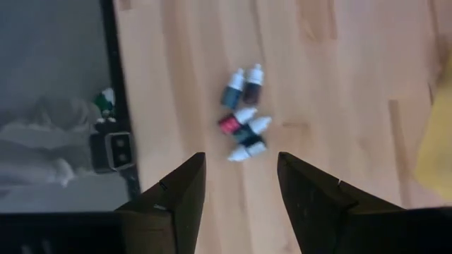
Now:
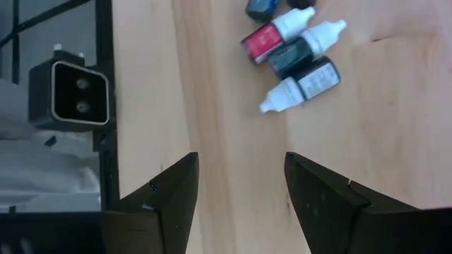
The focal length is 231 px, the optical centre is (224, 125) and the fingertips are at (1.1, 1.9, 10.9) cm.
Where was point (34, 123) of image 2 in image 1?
[96, 171]
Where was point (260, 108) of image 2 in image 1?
[228, 159]
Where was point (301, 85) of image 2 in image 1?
[248, 151]
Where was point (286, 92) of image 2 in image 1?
[241, 152]
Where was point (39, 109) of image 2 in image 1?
[99, 163]
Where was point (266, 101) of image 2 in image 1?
[231, 156]
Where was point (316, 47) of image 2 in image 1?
[255, 130]
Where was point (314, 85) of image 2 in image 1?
[255, 152]
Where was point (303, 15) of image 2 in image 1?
[250, 112]
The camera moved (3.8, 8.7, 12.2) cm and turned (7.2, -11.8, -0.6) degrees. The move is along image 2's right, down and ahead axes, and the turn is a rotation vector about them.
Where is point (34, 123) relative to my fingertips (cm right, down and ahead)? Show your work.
In image 1: (96, 171)
Lens distortion: small
Without the rotation = (96, 171) rotated by (-7.2, 11.8, 0.6) degrees = (149, 196)
Parallax in x = 149 - 34 = 115 px
Pixels from centre = 149 - 224 = -75 px
Depth = (focal length * move right - pixels from centre * move ahead) / parallax = (231 * 3.8 - (-75) * 12.2) / 115 = (877.8 - (-915)) / 115 = 1792.8 / 115 = 15.6 cm
Right of the camera ≈ -13.1 cm
Down from the camera ≈ -0.1 cm
From the fingertips = (right, down, depth) - fingertips = (-13.1, -0.1, 15.6) - (1.1, 1.9, 10.9) = (-14.2, -2.0, 4.7) cm
If I closed now, would that point be between the fingertips? no
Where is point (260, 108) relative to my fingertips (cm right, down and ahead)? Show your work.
In image 1: (228, 159)
Lens distortion: small
Without the rotation = (228, 159) rotated by (-7.2, 11.8, 0.6) degrees = (277, 191)
Parallax in y = 191 - 108 = 83 px
Pixels from centre = 191 - 125 = 66 px
Depth = (focal length * move down - pixels from centre * move ahead) / parallax = (231 * 8.7 - 66 * 12.2) / 83 = (2009.7 - 805.2) / 83 = 1204.5 / 83 = 14.5 cm
Right of the camera = (x - centre x) * depth / focal length = (260 - 224) * 14.5 / 231 = 2.3 cm
Down from the camera = (y - centre y) * depth / focal length = (108 - 125) * 14.5 / 231 = -1.1 cm
From the fingertips = (right, down, depth) - fingertips = (2.3, -1.1, 14.5) - (1.1, 1.9, 10.9) = (1.2, -3.0, 3.6) cm
If I closed now, would that point be between the fingertips? no
